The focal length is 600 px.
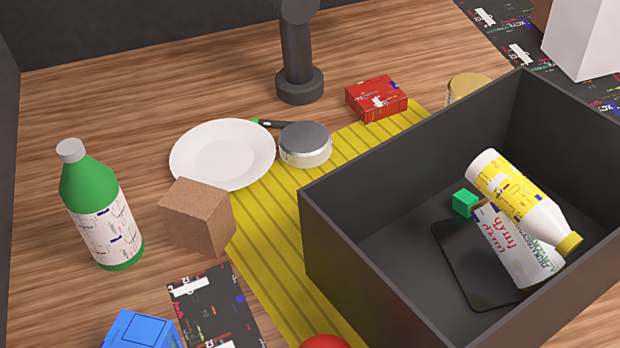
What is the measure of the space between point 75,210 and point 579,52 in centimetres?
176.8

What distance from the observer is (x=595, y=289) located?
0.712 meters

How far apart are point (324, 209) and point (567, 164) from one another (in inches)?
14.21

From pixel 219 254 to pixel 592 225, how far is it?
1.724ft

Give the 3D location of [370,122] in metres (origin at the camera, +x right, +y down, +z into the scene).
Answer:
(0.102, -0.087, 1.007)

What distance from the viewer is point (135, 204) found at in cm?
91.4

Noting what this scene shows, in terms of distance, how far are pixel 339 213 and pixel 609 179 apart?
1.183 ft

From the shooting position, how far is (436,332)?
0.549m

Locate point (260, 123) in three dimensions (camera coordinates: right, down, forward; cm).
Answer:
(-8.4, -8.6, 100.9)

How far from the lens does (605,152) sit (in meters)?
0.764

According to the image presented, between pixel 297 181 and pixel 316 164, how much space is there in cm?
4.0

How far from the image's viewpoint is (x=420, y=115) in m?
1.016

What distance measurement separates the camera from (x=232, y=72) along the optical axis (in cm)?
113.2

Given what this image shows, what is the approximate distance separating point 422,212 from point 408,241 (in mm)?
58

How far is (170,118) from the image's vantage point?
3.444ft

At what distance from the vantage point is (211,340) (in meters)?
0.434

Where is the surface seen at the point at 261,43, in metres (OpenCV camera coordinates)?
(-0.097, -0.262, 1.195)

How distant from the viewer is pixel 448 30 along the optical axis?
119.1 cm
